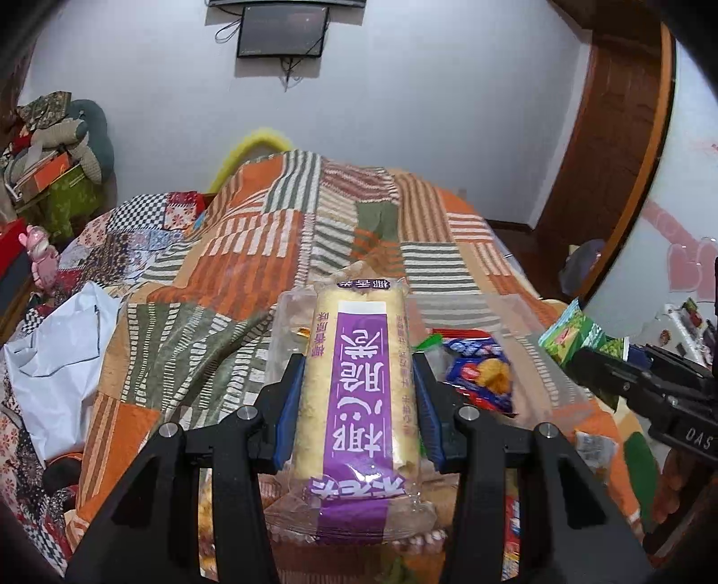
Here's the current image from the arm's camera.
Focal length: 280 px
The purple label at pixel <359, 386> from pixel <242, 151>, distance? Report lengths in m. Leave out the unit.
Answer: 1.455
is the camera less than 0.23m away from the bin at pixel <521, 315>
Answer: No.
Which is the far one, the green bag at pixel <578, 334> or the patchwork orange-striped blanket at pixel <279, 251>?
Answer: patchwork orange-striped blanket
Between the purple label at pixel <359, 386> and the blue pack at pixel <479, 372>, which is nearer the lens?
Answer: purple label
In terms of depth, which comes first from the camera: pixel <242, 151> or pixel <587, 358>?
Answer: pixel <587, 358>
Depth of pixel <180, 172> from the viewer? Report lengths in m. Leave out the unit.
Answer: 1.140
